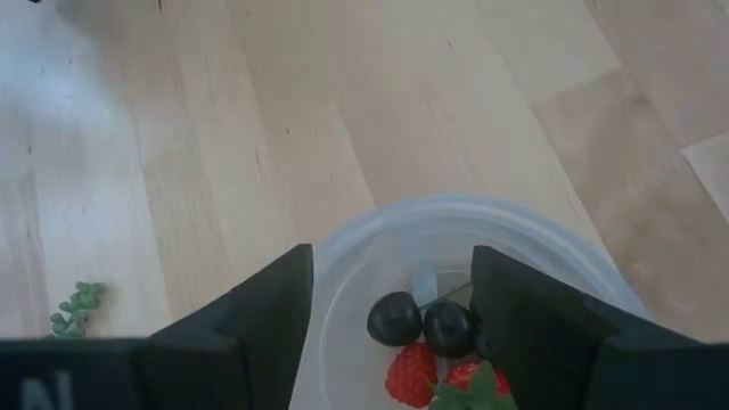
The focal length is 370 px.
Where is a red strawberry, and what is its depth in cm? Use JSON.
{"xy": [411, 380], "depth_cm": 15.7}
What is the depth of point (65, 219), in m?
0.26
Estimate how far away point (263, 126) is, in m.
0.23
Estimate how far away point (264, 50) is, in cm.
24.0
